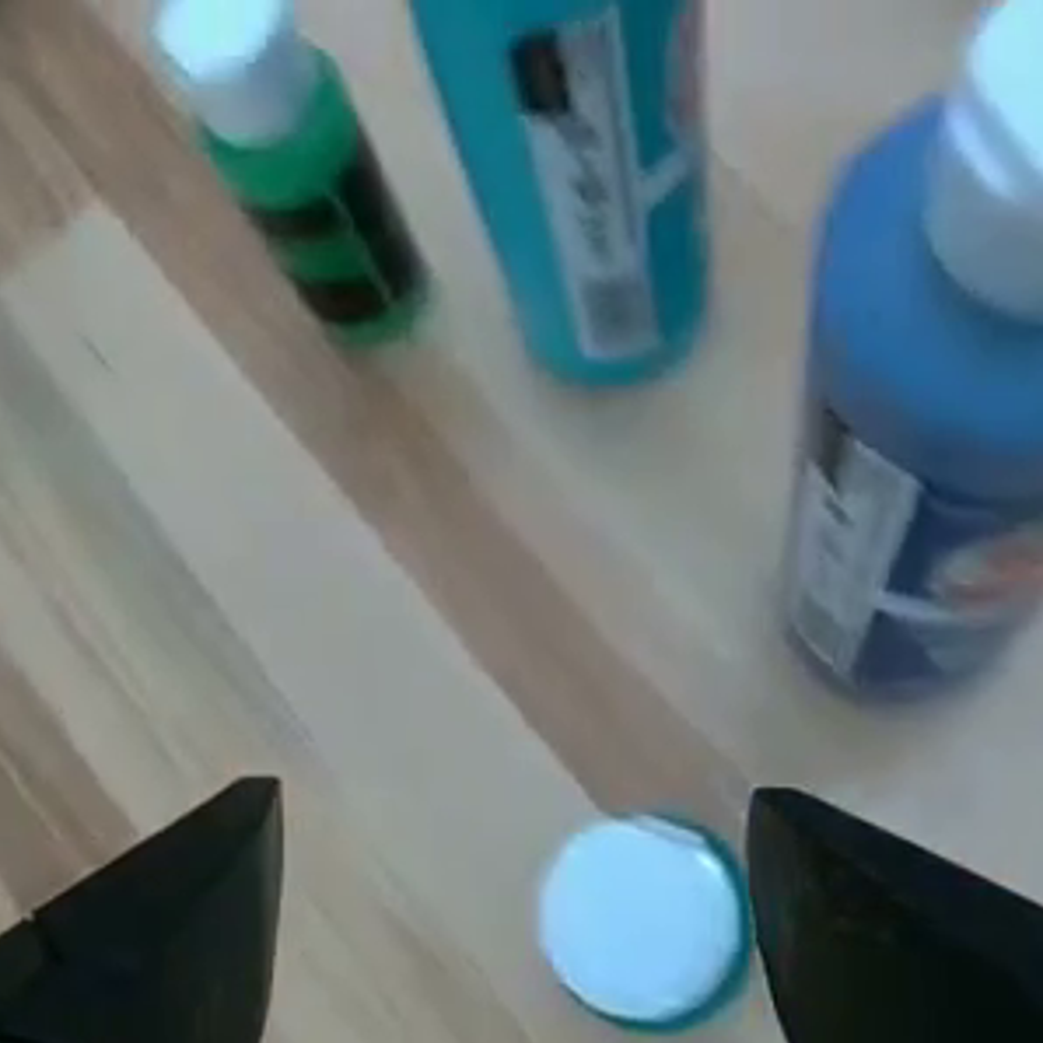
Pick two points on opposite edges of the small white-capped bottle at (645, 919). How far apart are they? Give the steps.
True span ≈ 2.9 cm
Edges: (645, 817), (645, 1030)
Span in pixels = 1030 - 817 = 213 px
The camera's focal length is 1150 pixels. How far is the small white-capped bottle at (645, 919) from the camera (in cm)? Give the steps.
Distance from the camera = focal length * true span / span in pixels = 1150 * 2.9 / 213 = 15.7 cm
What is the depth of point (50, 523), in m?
0.32
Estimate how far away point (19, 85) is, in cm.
37.3
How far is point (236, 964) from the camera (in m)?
0.09
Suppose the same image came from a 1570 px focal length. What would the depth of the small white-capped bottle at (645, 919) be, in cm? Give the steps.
Distance from the camera = focal length * true span / span in pixels = 1570 * 2.9 / 213 = 21.4 cm
